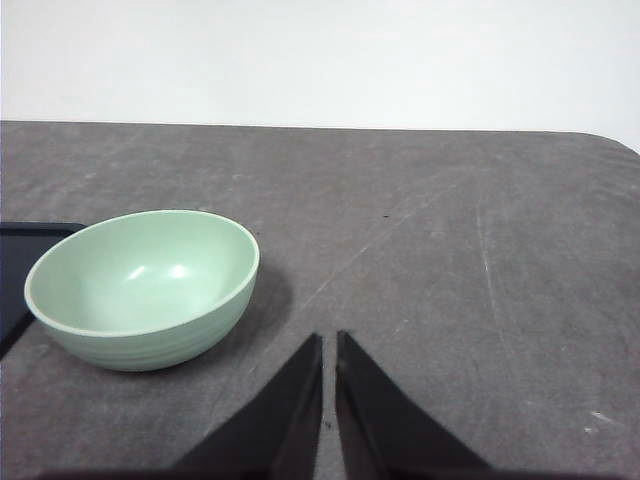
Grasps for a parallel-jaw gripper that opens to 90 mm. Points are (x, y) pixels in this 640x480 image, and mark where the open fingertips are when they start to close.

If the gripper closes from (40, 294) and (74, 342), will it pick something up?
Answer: No

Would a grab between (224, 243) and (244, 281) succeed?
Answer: No

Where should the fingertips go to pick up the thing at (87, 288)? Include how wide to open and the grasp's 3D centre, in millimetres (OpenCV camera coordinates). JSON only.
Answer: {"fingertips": [[209, 298], [294, 280]], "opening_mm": 59, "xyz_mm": [-52, 35, 310]}

